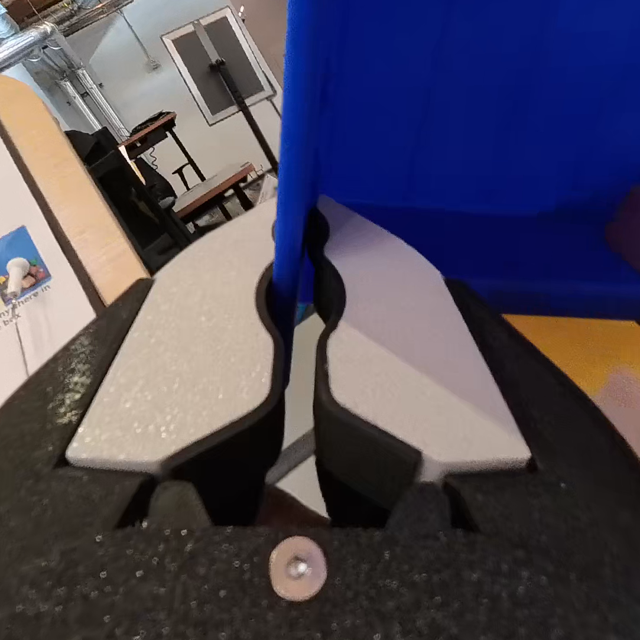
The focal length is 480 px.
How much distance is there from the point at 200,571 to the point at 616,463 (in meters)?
0.054

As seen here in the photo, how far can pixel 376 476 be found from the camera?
0.075 m

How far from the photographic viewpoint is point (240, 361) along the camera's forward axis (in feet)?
0.260

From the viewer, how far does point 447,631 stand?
0.167 ft

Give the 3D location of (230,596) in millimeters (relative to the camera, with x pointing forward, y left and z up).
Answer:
(52, 9, -26)

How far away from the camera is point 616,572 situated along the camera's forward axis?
0.059 metres

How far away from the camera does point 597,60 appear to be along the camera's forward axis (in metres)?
0.157

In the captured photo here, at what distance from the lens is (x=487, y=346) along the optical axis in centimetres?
8.3

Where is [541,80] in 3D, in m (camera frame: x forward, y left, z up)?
(0.161, -0.080, 0.087)

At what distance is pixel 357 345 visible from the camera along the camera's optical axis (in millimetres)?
82

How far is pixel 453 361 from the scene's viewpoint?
8.0cm

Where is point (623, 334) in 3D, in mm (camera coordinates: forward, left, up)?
(188, -115, -3)

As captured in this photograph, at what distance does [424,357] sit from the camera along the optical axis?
0.265ft
